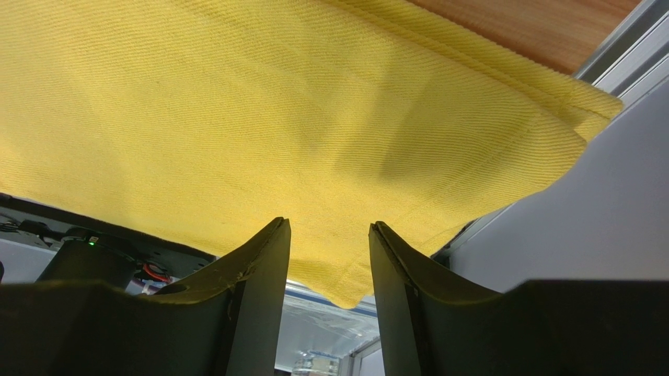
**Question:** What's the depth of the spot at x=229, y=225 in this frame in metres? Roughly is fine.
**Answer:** 0.25

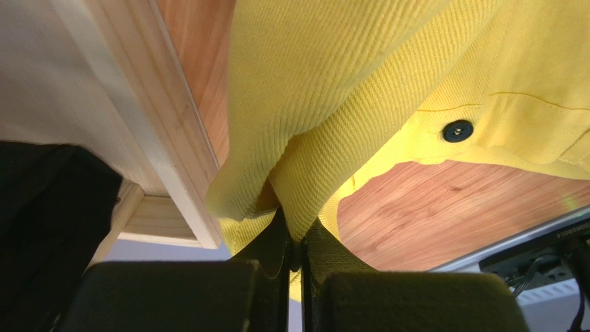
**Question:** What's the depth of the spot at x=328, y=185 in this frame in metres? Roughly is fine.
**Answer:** 0.09

